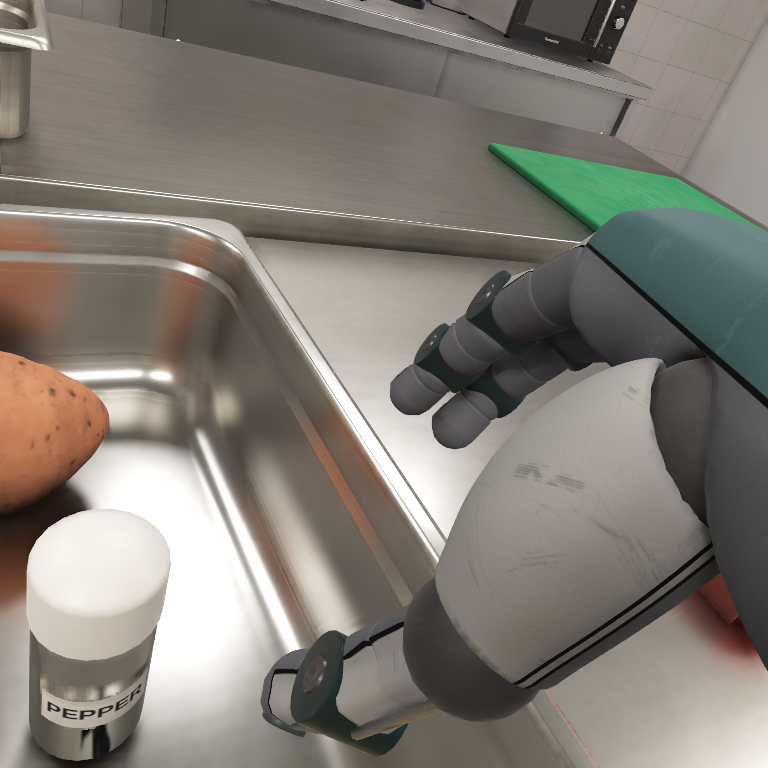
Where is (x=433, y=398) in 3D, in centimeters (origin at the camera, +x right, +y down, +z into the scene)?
(1.4, 0.4, 19.7)

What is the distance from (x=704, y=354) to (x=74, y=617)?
198 mm

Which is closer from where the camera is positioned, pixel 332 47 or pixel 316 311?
pixel 316 311

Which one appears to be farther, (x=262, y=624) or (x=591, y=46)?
(x=591, y=46)

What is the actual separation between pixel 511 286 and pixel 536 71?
8.217ft

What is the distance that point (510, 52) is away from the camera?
2265 mm

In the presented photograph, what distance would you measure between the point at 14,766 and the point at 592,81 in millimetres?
2663

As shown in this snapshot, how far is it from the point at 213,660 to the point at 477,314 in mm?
224

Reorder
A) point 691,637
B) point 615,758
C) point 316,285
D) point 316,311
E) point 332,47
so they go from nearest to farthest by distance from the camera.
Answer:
point 615,758 → point 691,637 → point 316,311 → point 316,285 → point 332,47

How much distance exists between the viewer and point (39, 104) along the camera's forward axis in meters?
0.72

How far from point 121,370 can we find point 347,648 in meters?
0.37

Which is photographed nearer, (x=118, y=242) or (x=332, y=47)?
(x=118, y=242)

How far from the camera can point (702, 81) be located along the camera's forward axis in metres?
3.51

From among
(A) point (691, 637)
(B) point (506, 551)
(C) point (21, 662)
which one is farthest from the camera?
(A) point (691, 637)

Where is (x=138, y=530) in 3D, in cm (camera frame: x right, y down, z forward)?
(-8.2, 4.9, 23.0)

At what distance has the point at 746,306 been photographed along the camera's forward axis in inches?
3.16

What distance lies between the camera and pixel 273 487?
36.3 cm

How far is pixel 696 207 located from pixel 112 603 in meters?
1.19

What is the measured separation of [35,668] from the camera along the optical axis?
0.24 metres

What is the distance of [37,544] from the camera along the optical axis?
0.22 m

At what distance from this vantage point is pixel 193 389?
0.45 meters

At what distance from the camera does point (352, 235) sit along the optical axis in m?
0.73

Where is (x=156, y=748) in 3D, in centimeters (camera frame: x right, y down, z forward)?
(-9.1, 14.5, 27.5)
